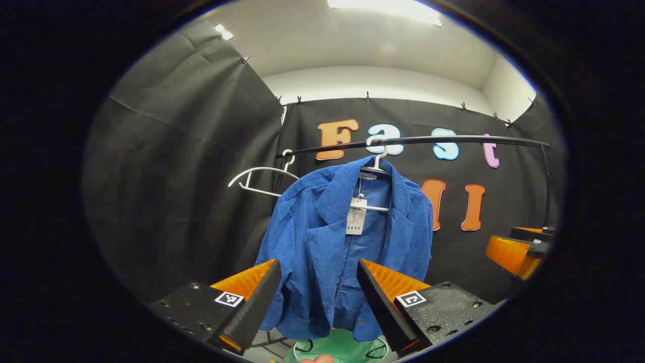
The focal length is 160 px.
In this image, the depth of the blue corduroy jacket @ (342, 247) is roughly 27.1 cm.
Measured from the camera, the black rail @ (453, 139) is 24.9 cm away.
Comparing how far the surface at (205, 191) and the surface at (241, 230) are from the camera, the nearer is the surface at (205, 191).
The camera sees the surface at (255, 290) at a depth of 8.1 cm.
